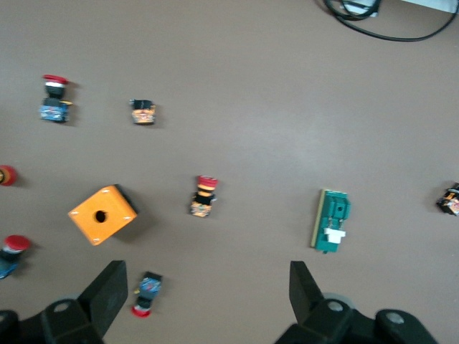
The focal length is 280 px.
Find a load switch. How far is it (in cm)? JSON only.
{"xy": [330, 220], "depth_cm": 53.1}
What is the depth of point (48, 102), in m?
0.48
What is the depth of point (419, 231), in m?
0.58
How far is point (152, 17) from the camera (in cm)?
50.7
